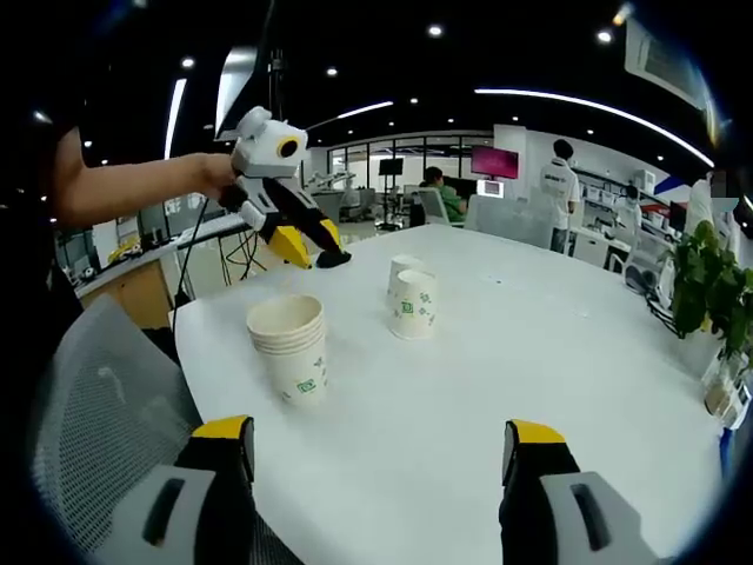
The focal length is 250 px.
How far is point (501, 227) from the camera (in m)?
1.02
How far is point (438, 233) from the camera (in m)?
1.03
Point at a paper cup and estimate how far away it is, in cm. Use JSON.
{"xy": [414, 303], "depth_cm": 33.1}
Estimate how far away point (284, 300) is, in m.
0.23
